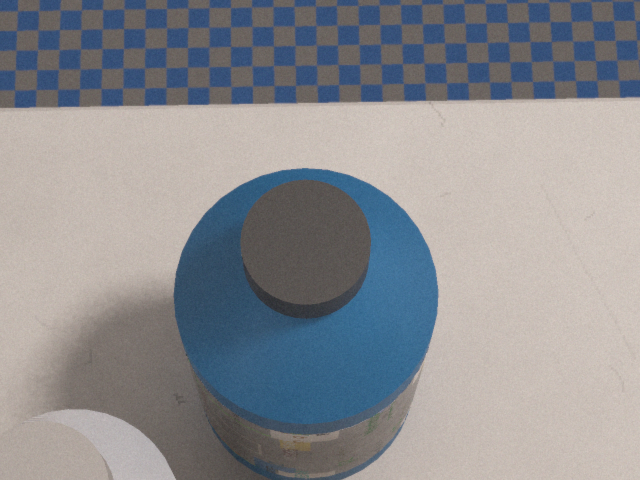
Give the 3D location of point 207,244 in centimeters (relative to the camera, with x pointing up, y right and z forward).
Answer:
(-0.1, -2.8, 41.1)

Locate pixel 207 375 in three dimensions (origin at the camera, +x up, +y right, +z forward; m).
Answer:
(-0.034, -0.028, 0.410)

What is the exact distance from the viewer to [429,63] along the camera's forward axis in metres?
1.444

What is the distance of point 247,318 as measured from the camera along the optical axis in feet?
1.290

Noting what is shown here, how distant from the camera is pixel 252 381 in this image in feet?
1.320

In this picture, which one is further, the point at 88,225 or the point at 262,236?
the point at 88,225

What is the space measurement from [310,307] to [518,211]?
17.6cm

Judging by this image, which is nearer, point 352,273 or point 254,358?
point 352,273

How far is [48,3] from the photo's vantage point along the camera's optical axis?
1459 mm

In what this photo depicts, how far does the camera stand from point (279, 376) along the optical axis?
0.399 metres

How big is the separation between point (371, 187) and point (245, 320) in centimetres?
5.5

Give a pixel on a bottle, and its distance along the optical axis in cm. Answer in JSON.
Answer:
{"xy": [306, 321], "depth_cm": 38.7}

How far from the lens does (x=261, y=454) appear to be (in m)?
0.467

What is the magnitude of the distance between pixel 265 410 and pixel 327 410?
0.015 meters

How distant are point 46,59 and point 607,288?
0.992 meters

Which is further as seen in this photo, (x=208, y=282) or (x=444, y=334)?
(x=444, y=334)

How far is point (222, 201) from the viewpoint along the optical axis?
0.422 m

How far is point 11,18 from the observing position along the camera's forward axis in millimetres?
1455
